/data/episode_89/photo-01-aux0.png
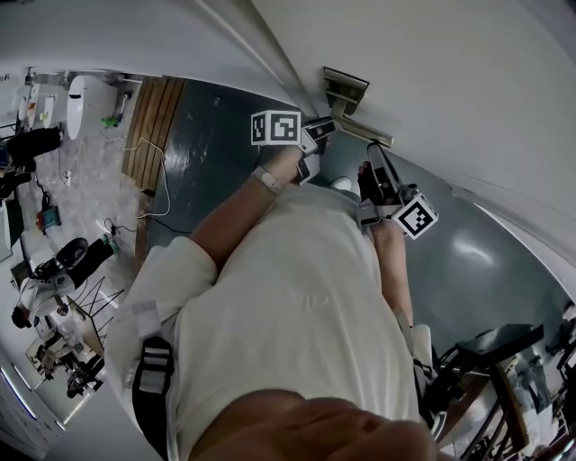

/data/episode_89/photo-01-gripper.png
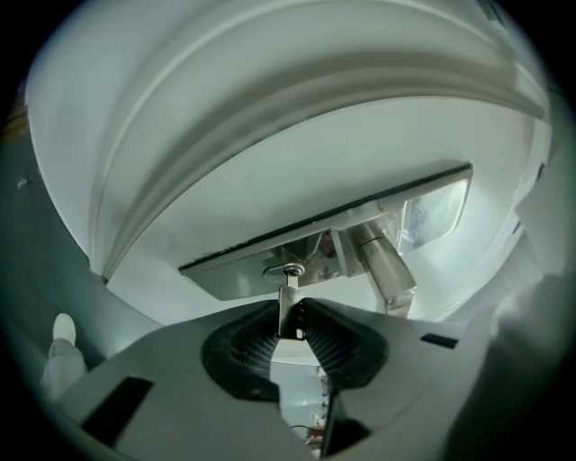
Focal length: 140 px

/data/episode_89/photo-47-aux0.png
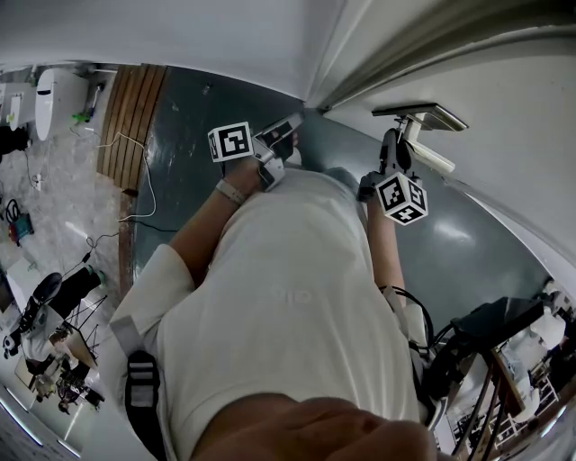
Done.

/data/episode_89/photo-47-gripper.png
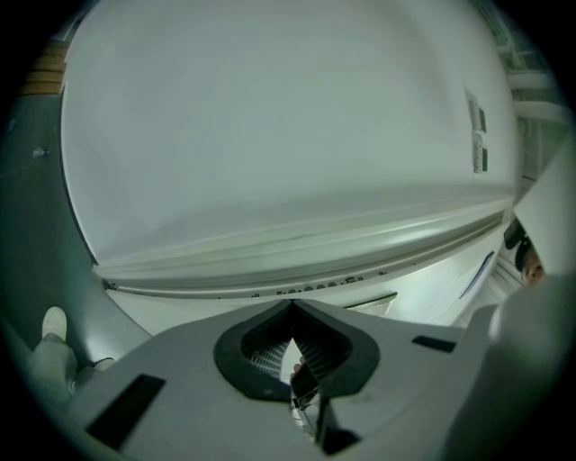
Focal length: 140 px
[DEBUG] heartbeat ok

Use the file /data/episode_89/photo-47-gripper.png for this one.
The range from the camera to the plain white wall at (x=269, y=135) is 174 millimeters.
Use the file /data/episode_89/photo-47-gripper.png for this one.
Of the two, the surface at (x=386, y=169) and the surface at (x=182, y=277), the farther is the surface at (x=182, y=277).
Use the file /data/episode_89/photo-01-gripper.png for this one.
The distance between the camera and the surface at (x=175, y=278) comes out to 182 millimeters.
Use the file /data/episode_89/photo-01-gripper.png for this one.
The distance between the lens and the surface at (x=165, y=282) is 190 millimeters.
